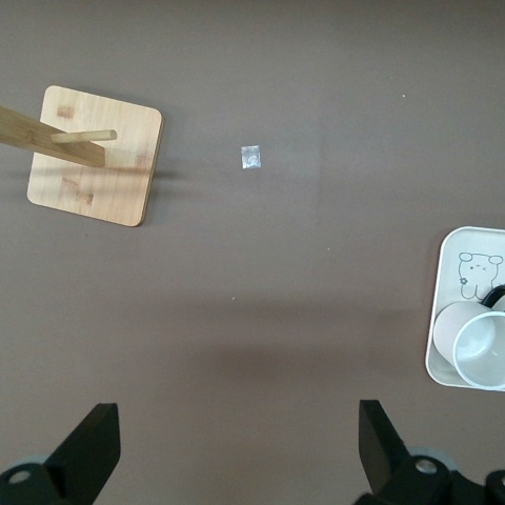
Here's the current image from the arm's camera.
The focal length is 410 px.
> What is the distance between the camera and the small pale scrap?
Approx. 54.6 cm
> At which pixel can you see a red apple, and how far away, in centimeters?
Can't see any red apple
